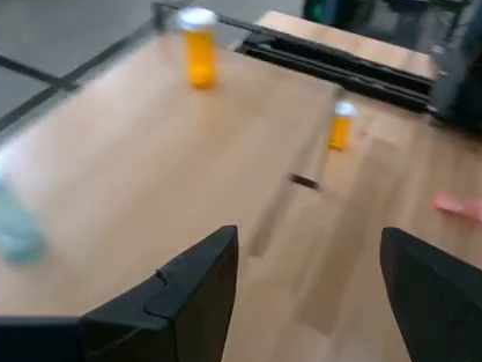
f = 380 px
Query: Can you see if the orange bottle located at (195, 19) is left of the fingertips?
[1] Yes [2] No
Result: [1] Yes
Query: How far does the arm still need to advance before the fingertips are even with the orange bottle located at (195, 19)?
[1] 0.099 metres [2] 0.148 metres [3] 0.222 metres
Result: [3] 0.222 metres
